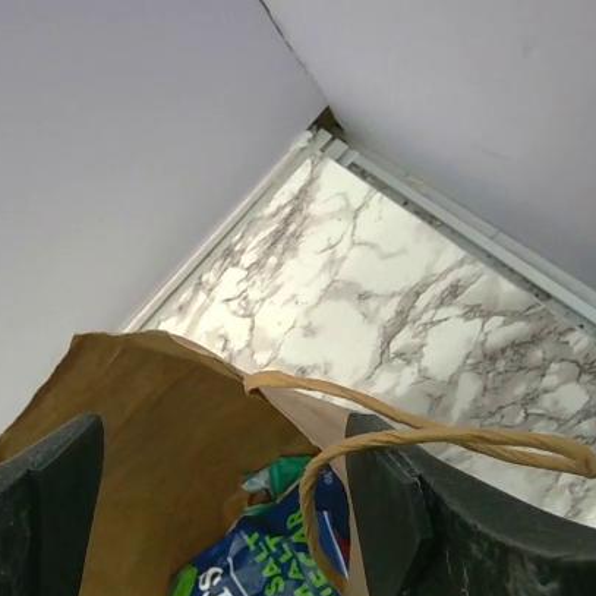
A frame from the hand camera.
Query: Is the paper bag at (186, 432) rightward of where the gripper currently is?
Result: Nope.
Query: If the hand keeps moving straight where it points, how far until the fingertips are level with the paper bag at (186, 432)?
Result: 0.101 meters.
